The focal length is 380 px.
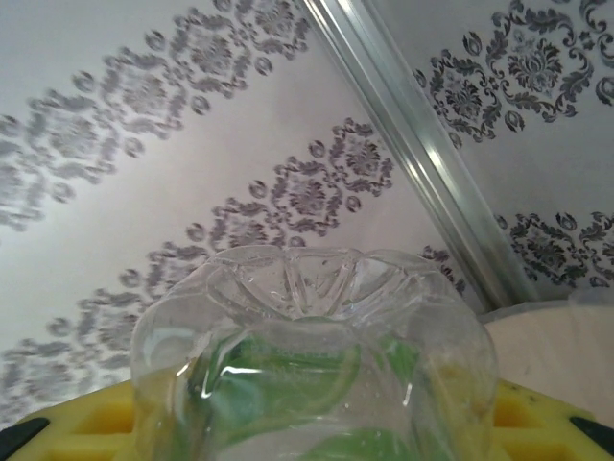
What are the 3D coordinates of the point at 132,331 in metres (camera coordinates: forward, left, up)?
(0.287, 0.133, -0.074)

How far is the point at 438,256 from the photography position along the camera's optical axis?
0.347m

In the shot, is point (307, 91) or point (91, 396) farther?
point (307, 91)

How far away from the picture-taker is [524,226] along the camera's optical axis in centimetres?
29.2

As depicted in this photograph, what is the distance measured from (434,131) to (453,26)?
85 millimetres

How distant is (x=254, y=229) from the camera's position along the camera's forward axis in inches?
12.04

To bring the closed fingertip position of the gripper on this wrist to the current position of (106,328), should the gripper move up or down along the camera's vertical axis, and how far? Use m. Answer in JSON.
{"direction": "down", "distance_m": 0.036}

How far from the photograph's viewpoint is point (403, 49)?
28.2 cm

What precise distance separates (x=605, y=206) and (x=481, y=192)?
0.313 ft

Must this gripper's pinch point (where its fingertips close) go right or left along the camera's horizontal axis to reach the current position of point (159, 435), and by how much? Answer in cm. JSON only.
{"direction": "left", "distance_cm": 2.5}

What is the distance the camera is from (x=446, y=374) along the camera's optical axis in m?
0.081

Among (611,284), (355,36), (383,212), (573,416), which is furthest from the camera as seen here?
(383,212)

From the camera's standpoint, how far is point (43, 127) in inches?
10.45

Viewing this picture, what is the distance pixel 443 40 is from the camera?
0.810 ft

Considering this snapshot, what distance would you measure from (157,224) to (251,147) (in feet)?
0.309

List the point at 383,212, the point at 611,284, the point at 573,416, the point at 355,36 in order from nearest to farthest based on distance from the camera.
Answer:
1. the point at 573,416
2. the point at 611,284
3. the point at 355,36
4. the point at 383,212

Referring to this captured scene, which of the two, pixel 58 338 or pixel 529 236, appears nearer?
pixel 58 338

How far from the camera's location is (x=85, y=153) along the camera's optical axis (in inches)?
10.75

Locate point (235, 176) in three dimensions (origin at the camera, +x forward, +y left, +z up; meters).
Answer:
(0.300, 0.057, 0.046)

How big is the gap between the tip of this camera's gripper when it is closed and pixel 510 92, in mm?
221

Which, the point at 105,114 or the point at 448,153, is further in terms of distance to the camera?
the point at 448,153

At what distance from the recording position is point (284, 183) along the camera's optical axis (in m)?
0.310

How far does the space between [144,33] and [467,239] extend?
306 mm

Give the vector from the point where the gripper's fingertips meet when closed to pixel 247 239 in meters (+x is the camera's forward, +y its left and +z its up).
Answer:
(0.212, 0.049, 0.031)

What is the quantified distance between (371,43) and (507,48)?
0.110 metres

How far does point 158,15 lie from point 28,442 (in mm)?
304

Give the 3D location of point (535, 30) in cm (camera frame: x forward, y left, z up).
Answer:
(19.4, -11.9, 10.6)
